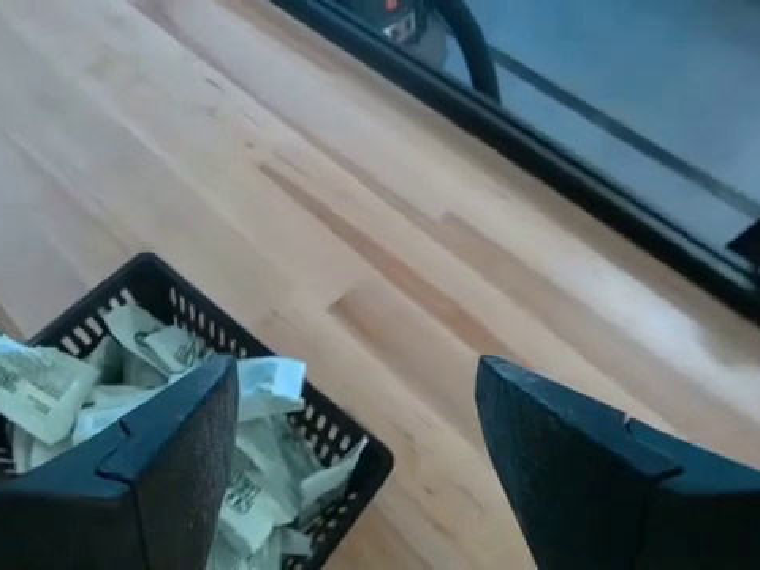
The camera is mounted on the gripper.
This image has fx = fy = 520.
How far is the black basket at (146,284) from my fingertips? A rough figure will do.
~18 centimetres
